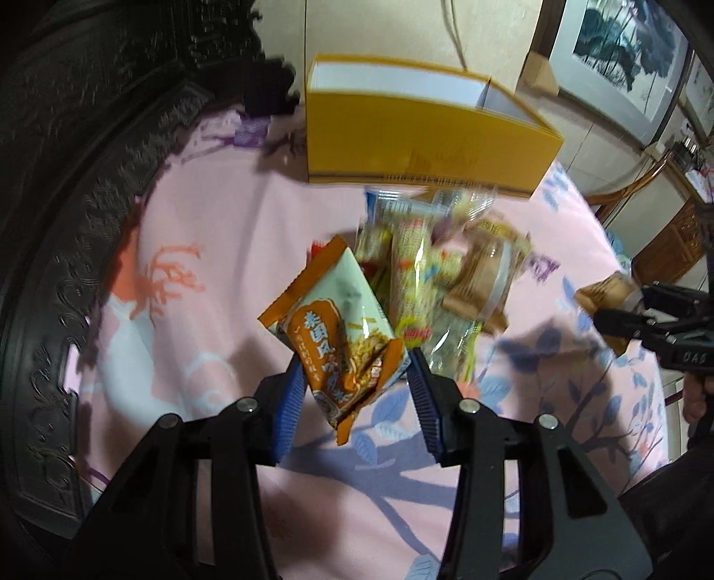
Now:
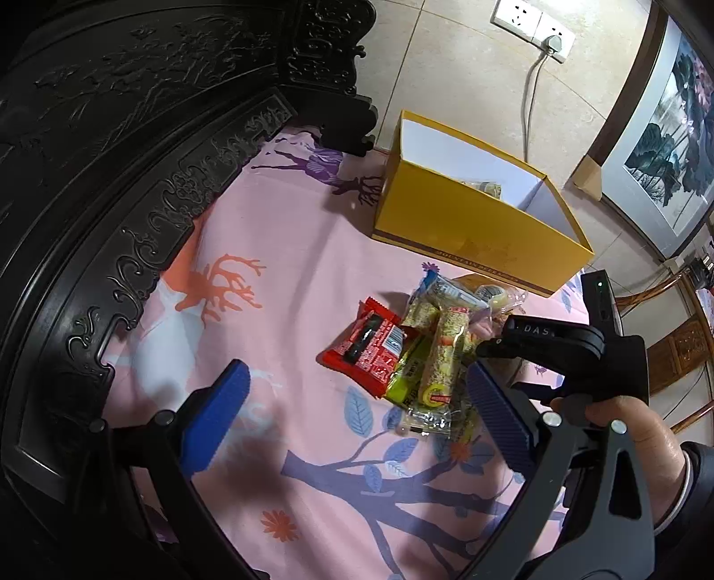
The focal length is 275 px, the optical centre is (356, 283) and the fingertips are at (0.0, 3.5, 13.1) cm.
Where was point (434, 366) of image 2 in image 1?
[398, 297]
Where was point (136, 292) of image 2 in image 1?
[79, 311]
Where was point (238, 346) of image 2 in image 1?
[183, 335]
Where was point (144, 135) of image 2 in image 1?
[57, 165]
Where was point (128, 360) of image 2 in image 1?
[101, 384]
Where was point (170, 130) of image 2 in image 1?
[82, 152]
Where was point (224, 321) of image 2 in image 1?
[167, 313]
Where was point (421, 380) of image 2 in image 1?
[390, 318]
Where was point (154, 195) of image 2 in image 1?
[79, 215]
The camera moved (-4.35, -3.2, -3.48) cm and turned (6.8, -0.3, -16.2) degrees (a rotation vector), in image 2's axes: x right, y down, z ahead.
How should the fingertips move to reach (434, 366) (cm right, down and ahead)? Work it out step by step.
Same point in image 1: (398, 297)
Lens distortion: too large to triangulate
Depth ≈ 22.3 cm
Right of the camera ≈ 6.7 cm
Down from the camera ≈ 7.2 cm
Offset = (right, down, depth) − fingertips = (6.7, 7.2, 22.3) − (0.0, 3.5, 13.1) = (6.7, 3.7, 9.2) cm
Between the fingers? no
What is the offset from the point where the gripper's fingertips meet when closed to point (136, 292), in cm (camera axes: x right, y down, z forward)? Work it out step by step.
Same point in image 1: (79, 311)
Lens distortion: too large to triangulate
Depth ≈ 16.8 cm
Right of the camera ≈ -17.7 cm
Down from the camera ≈ 0.7 cm
Offset = (right, down, depth) − fingertips = (-17.7, 0.7, 16.8) − (0.0, 3.5, 13.1) = (-17.7, -2.8, 3.7) cm
Between the fingers? no
